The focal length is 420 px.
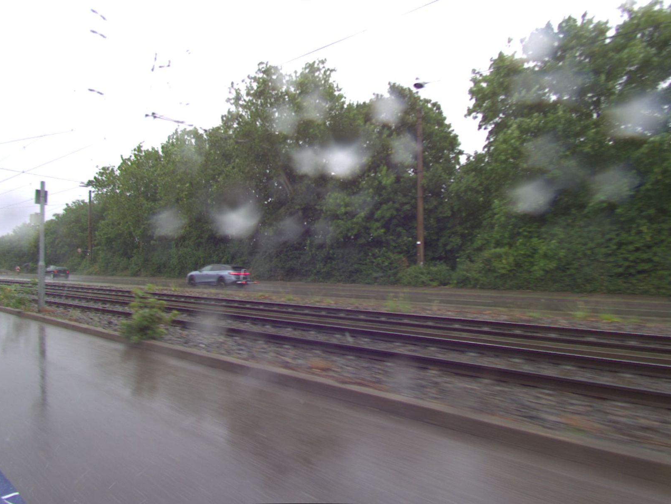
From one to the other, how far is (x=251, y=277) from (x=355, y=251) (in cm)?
838

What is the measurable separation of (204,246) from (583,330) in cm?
3633

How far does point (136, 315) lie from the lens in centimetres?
1214

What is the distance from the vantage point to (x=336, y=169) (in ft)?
117

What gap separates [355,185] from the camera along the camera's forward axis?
3128 cm

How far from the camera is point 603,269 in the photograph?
22.0 metres

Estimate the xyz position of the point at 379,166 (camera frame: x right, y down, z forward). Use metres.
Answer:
(3.25, -6.27, 31.89)

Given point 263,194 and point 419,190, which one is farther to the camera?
point 263,194

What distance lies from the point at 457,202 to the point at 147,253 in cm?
3480

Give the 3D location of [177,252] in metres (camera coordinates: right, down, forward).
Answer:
(-16.83, 0.02, 43.36)

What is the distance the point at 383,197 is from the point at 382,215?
1749 millimetres

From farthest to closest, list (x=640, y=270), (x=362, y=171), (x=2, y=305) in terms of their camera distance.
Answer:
(x=362, y=171) → (x=640, y=270) → (x=2, y=305)

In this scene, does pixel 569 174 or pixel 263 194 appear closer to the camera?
pixel 569 174

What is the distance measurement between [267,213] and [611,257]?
25047 mm

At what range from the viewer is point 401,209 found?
29.4 meters

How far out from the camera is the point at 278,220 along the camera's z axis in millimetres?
35574

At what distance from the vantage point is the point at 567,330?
9.10 m

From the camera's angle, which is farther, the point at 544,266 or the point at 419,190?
the point at 419,190

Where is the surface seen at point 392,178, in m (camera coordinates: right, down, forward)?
(3.86, -4.87, 28.86)

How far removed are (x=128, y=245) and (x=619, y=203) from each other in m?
49.2

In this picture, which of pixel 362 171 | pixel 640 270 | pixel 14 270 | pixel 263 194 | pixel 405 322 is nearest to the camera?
pixel 405 322

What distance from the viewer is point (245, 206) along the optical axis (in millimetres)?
33948

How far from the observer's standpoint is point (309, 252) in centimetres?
3270
